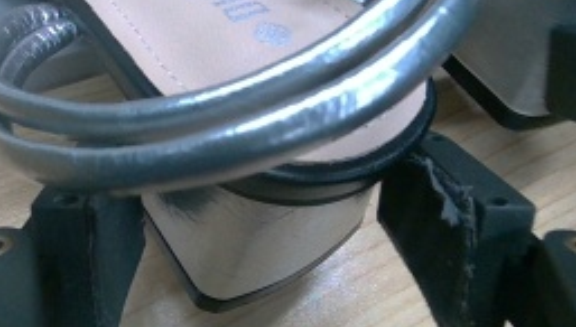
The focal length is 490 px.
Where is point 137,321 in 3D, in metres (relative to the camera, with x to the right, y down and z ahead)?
(-0.039, 0.041, 0.123)

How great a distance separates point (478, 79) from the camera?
0.502 ft

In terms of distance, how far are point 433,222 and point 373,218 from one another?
0.249 ft

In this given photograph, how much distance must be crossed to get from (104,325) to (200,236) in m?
0.021

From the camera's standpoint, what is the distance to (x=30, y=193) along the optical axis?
13.0 cm

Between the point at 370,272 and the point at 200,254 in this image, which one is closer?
the point at 200,254

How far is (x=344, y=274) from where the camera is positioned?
14.6 centimetres

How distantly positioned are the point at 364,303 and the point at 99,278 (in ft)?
0.295

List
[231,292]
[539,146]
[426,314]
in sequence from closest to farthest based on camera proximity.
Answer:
[231,292], [426,314], [539,146]

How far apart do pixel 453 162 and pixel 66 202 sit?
6.2cm

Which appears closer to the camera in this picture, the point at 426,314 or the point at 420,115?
the point at 420,115

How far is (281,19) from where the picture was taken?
0.272ft

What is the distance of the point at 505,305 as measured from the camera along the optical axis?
72mm

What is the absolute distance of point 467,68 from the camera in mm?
155

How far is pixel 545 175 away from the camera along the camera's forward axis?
0.187m

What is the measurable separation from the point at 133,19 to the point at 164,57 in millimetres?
12

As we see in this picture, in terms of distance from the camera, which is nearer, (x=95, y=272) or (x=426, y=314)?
(x=95, y=272)

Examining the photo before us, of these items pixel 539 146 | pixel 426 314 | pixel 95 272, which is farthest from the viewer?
pixel 539 146

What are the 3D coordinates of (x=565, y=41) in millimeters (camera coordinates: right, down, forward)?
(65, -29, 124)

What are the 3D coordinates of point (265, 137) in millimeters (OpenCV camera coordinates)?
(-3, -3, 62)

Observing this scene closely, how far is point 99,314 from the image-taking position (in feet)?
0.239

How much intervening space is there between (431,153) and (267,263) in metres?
0.034

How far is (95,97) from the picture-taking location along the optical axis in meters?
0.148
